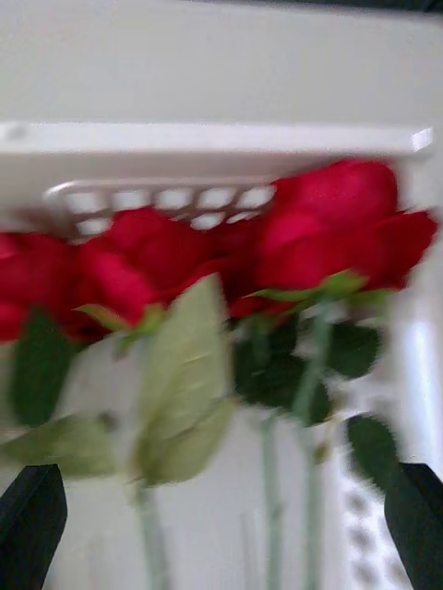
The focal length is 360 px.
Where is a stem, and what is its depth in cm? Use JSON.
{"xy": [152, 531], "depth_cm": 25.6}
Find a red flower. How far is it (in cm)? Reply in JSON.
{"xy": [308, 230], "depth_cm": 17.5}
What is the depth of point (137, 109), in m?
0.285
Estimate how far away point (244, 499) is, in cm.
26.7
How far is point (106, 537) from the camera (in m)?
0.250
